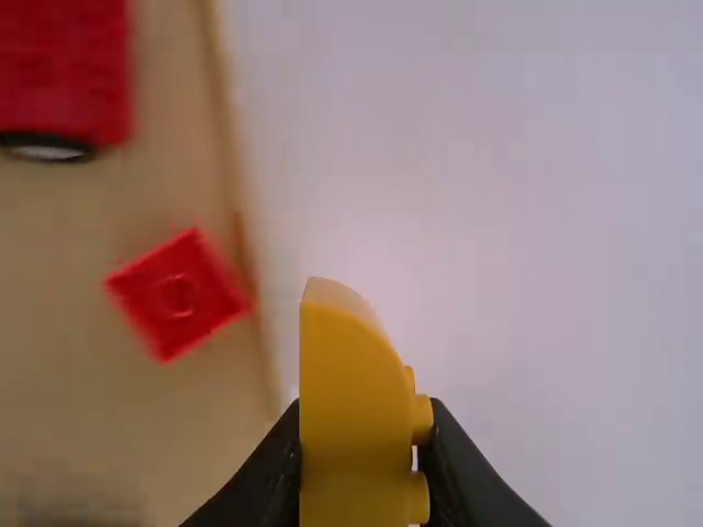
Input: With one ping from a sonar on the camera, would it pick up the echo off the curved yellow block near [365, 416] after the one off the car?
Output: No.
Input: Suppose the picture is spun 180°: on which side of the car does the red block near [177, 293] land, left or right?
Output: Left.
Input: From the camera's view, a person staring at the curved yellow block near [365, 416] hears 'look at the car'. Which way do they turn, right or left?
Output: Left.
Input: With focus locked on the car, does the curved yellow block near [365, 416] sit behind the focus or in front of the focus?
Output: In front of the focus.
Input: If the red block near [177, 293] is struck on the side facing away from the curved yellow block near [365, 416], which way does it get knocked from the camera's view, right or left?
Output: Right.
